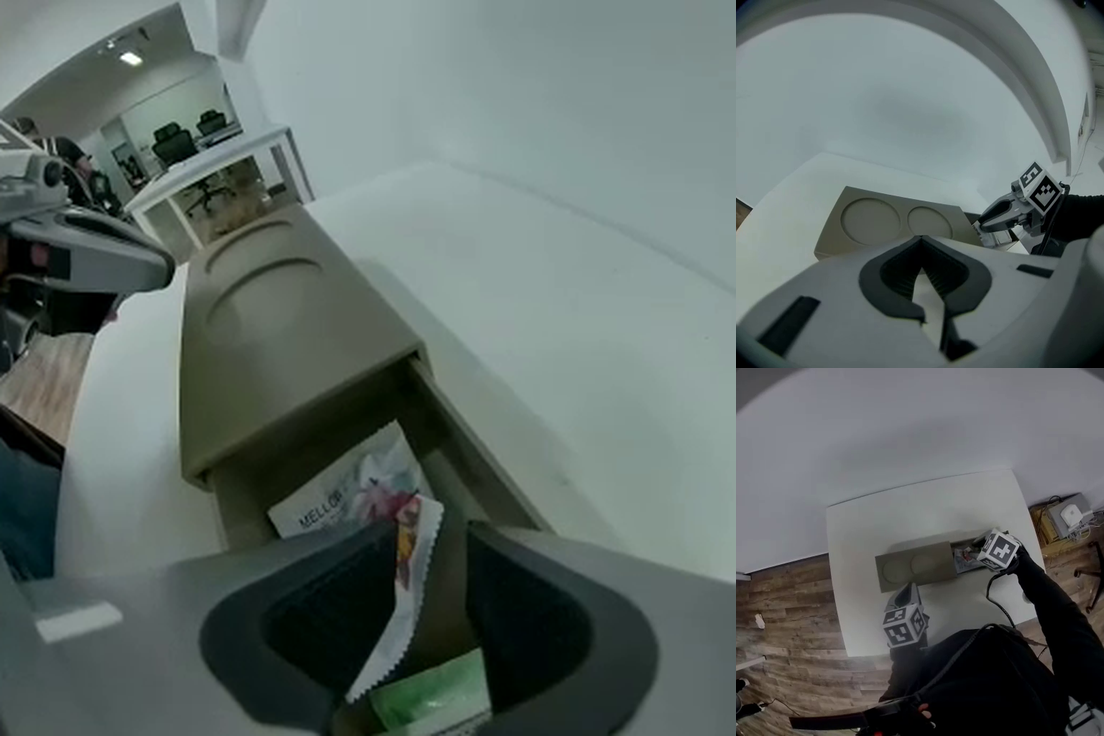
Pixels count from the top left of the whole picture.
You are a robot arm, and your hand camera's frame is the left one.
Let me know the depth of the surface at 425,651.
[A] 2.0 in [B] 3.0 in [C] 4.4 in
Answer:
C
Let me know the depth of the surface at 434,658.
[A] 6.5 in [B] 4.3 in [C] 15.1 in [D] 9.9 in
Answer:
B
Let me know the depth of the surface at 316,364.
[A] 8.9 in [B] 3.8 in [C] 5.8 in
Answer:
C
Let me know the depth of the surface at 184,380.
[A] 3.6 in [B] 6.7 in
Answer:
B
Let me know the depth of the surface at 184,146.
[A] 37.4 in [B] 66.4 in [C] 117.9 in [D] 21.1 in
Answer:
C
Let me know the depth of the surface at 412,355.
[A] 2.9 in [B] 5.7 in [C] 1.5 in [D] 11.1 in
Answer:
B
